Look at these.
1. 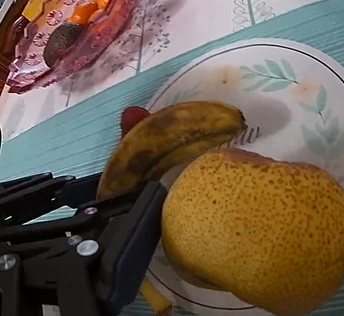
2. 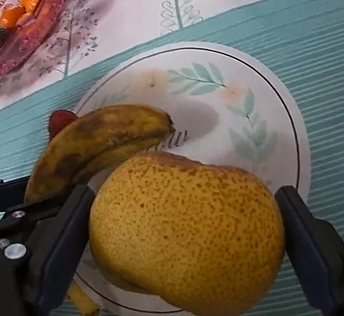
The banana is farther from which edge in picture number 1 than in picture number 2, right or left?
left
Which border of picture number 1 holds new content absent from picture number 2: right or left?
left
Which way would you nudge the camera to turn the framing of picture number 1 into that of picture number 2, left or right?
right
